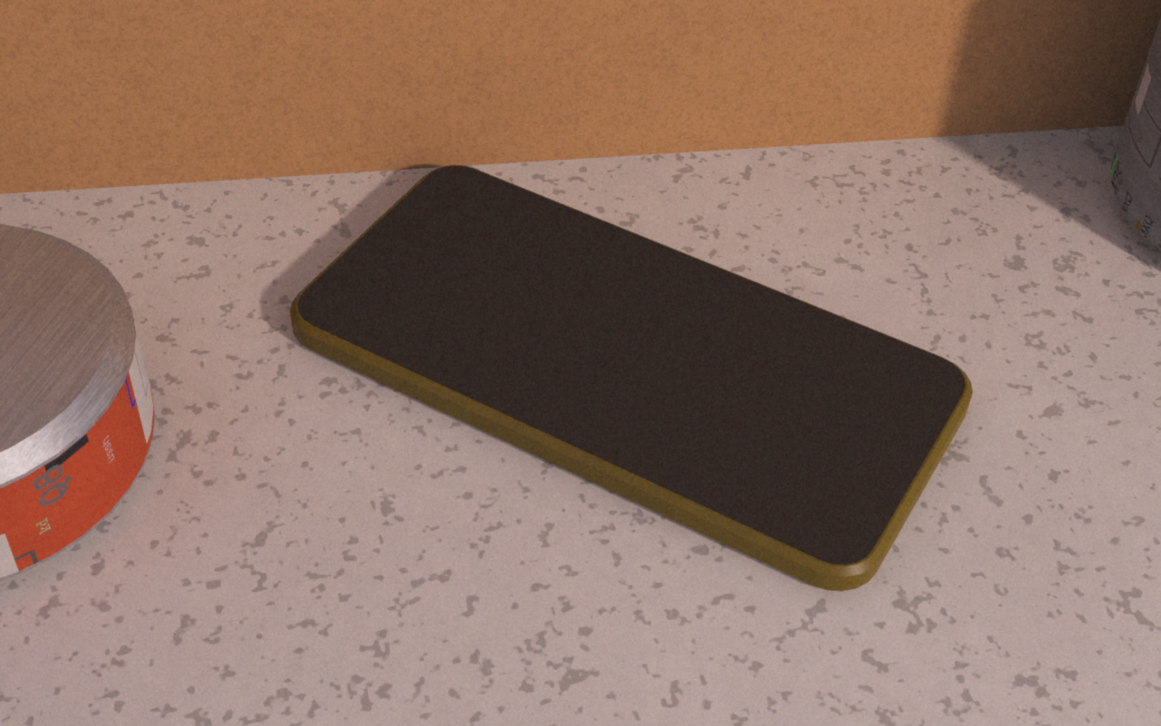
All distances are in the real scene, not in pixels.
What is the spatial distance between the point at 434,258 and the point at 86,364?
9.7 centimetres

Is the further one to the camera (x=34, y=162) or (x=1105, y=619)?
(x=34, y=162)

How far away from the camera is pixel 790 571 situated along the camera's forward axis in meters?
0.332

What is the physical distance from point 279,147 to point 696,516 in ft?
0.522

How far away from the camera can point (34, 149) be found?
0.406 metres

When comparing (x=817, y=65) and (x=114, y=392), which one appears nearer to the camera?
(x=114, y=392)

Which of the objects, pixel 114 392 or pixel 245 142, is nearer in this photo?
pixel 114 392

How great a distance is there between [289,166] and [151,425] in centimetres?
9.9

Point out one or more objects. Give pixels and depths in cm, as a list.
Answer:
- phone (643, 371): 36.5 cm

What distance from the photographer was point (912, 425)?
0.356 m

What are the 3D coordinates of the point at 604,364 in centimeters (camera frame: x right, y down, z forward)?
(0.6, 0.0, 36.6)

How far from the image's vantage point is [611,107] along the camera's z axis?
1.385 ft

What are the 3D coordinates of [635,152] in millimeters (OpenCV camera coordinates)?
(15, -58, 434)

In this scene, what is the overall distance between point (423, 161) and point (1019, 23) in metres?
0.164

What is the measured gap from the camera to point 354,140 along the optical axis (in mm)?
418

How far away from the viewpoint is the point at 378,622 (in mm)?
323

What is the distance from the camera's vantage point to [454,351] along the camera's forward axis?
1.206 ft

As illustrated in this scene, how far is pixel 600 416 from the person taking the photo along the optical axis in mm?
355
